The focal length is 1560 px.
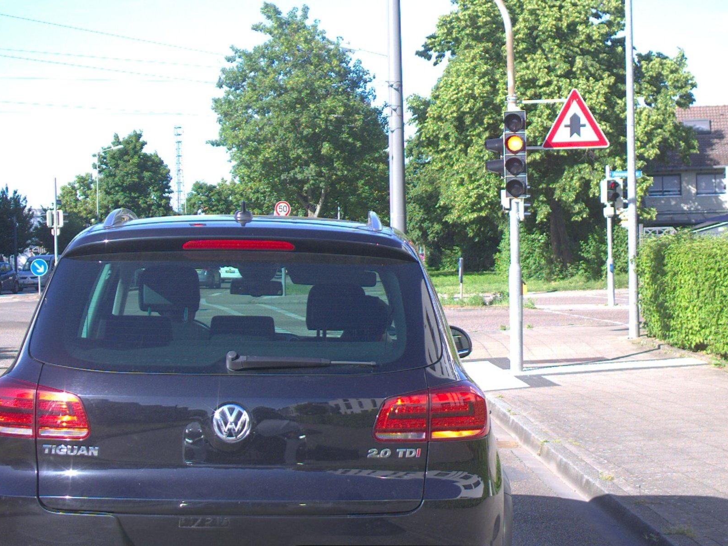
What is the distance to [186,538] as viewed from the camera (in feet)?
15.4

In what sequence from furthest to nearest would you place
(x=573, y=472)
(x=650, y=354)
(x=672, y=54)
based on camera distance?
1. (x=672, y=54)
2. (x=650, y=354)
3. (x=573, y=472)

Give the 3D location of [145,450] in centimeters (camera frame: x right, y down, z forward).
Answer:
(-66, 53, 469)

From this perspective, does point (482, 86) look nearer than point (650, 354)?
No

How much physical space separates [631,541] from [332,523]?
4.26m

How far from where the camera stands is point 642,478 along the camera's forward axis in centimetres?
1003

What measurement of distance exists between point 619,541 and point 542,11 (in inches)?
1692

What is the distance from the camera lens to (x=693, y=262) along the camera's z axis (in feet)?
67.9

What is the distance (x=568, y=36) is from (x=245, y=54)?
22.3 meters

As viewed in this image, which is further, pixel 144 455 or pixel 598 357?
pixel 598 357

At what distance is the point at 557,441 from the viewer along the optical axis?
1218cm

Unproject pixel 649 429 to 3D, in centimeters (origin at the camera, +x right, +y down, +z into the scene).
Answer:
(234, 127, 1282)

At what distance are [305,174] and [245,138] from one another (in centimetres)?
305

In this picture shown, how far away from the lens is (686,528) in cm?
833

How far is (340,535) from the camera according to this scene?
466 centimetres

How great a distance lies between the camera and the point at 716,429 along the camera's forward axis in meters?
12.6

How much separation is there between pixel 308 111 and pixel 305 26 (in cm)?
382

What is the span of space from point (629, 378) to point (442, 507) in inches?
535

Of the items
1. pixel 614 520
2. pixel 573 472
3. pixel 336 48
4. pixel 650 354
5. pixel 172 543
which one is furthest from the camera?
pixel 336 48

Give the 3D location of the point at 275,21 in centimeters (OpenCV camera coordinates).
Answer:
(-400, -1122, 6983)

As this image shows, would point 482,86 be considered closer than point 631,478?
No

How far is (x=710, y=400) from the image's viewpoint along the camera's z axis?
14.9 m

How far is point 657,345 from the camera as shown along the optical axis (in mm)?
22565
